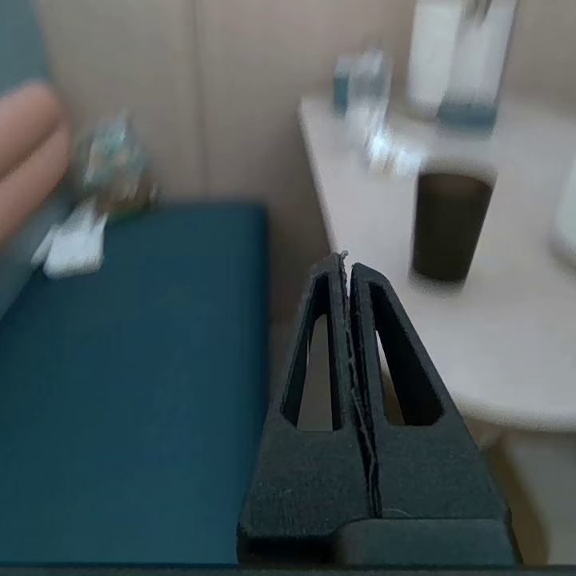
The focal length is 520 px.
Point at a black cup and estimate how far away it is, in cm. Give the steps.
Location: (455, 194)
Edges: (446, 280), (457, 174)
Size in the image = sqrt((457 - 446)**2 + (280 - 174)**2) = 107 px
Actual size ~ 10.8 cm
Distance from the camera = focal length * actual size / size in the image = 520 * 10.8 / 107 = 52.5 cm
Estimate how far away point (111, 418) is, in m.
0.725
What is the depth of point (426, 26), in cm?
110.2
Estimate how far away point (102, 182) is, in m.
1.271
